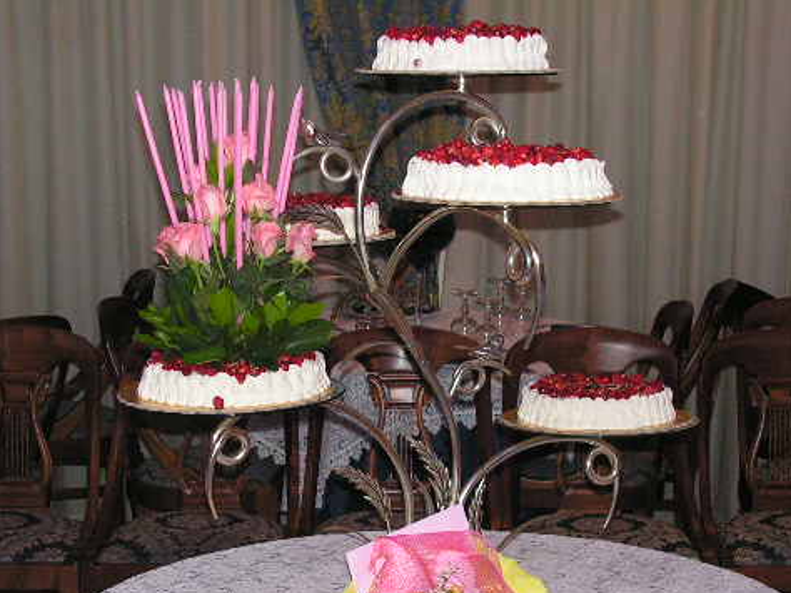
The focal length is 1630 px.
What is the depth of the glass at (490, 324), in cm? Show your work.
Endpoints: (490, 295), (490, 351)
Real size ≈ 15.1 cm
Apparent size = 351 - 295 = 56 px
Depth = focal length * real size / apparent size = 1630 * 15.1 / 56 = 439.5 cm
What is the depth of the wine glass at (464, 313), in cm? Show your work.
Endpoints: (472, 289), (462, 335)
Real size ≈ 13.6 cm
Apparent size = sqrt((472 - 462)^2 + (335 - 289)^2) = 47 px
Depth = focal length * real size / apparent size = 1630 * 13.6 / 47 = 471.7 cm
